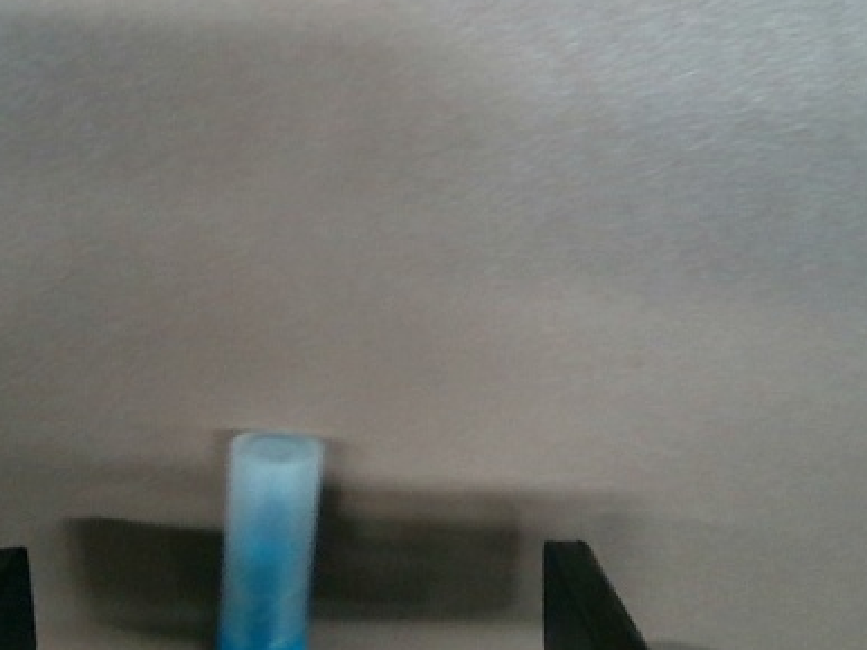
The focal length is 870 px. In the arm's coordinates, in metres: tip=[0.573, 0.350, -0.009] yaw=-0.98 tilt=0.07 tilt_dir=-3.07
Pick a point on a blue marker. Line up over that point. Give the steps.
Blue marker: at (274, 480)
Going straight down, the gripper lands at: (288, 559)
Error right in the image ≈ 0.000 m
Error up in the image ≈ 0.023 m
Image right, in the arm's axes = (cos(yaw), sin(yaw)) = (cos(-0.98), sin(-0.98)) = (0.557, -0.830)
Image up, in the arm's axes = (-sin(yaw), cos(yaw)) = (0.830, 0.557)
Move = error right × image right + error up × image up = 0.000 × (0.557, -0.830) + 0.023 × (0.830, 0.557) = (0.019, 0.013) m
New position = tip + move = (0.573, 0.350) + (0.019, 0.013) = (0.592, 0.363) m
Length of the move = √(0.019² + 0.013²) = 0.023 m
Lined up to begin with (within 0.02 m)? 0.023 ≥ 0.02, so no
